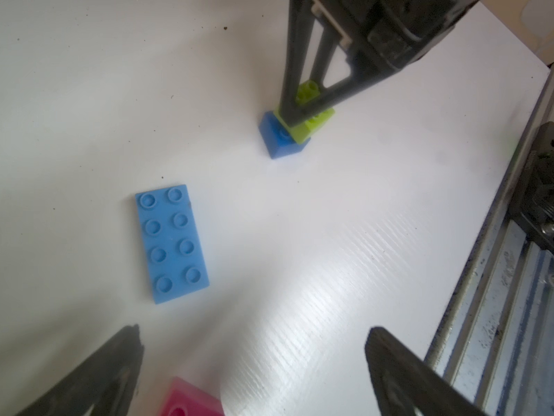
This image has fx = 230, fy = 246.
(1) Measure the straight-line distance from the surface at (443,388) to the surface at (477,256). Tell me briefly.
Solution: My estimate is 23.0 centimetres.
(2) Measure the straight-line distance from the surface at (112,315) to the surface at (228,178). Tell me briefly.
Solution: My estimate is 11.3 centimetres.
(3) Measure the straight-line distance from the surface at (56,26) to the surface at (377,68). Tell me briefly.
Solution: My estimate is 23.7 centimetres.
(4) Please report the distance between the lens and the surface at (112,315). Tell me briefly.
Solution: Estimated at 12.8 centimetres.
(5) From this vantage point, how far off is the surface at (56,26)? Tell me briefly.
Solution: 16.4 centimetres, roughly.
(6) What distance is the surface at (477,256) from the camera at? Tell me briefly.
Solution: Estimated at 24.6 centimetres.
(7) Let me know the depth of the surface at (377,68). Tell me briefly.
Solution: 11.5 centimetres.
(8) I'm trying to tell which is farther from the camera, the surface at (147,24) or the surface at (443,388). Tell me briefly.
Solution: The surface at (147,24) is more distant.
